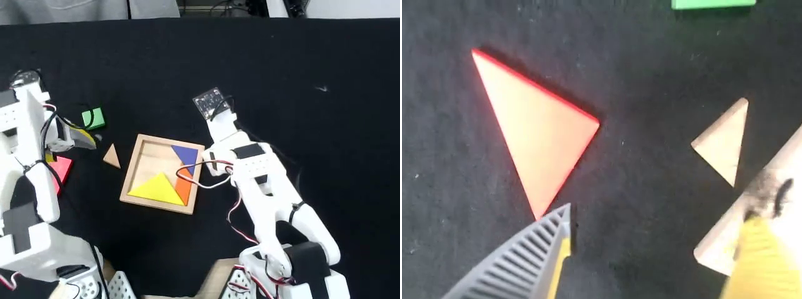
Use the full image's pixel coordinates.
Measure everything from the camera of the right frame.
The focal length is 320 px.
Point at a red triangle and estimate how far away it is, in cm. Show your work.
Location: (536, 130)
Edge pixels: (503, 135), (577, 106)
Size in the image = √((577 - 503)² + (135 - 106)²) = 79 px
True size ≈ 4.1 cm
Depth = focal length · true size / size in the image = 320 · 4.1 / 79 = 16.6 cm
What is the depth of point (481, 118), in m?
0.162
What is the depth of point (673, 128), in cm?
16.7
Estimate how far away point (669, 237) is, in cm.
20.0
